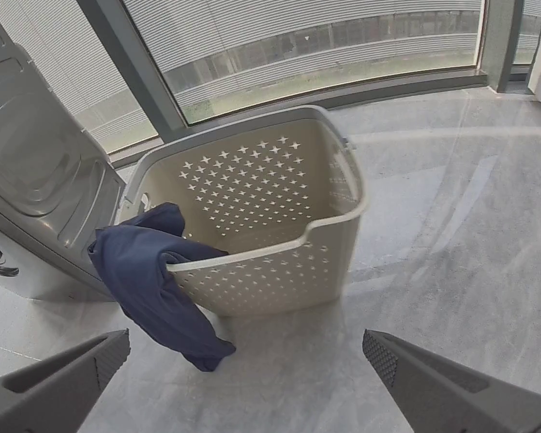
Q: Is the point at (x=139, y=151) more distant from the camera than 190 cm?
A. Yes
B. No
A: B
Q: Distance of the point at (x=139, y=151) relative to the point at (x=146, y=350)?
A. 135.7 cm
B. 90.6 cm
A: B
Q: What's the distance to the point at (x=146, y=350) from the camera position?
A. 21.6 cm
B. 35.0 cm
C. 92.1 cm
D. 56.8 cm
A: D
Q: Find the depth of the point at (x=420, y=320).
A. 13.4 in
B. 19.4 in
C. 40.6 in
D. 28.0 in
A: B
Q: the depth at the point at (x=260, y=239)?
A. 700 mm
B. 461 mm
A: A
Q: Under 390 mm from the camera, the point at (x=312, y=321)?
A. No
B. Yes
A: A
